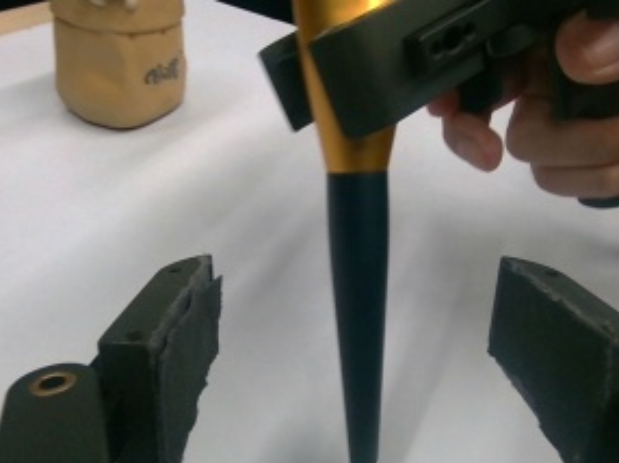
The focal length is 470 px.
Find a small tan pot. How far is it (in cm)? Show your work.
Position in the image: (117, 59)
Opposite edges: (55, 64), (185, 64)
Apparent size = 185 - 55 = 130 px
Real size ~ 7.6 cm
Distance = focal length * real size / apparent size = 470 * 7.6 / 130 = 27.5 cm
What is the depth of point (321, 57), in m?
0.099
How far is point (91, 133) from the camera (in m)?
0.292
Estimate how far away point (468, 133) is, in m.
0.168
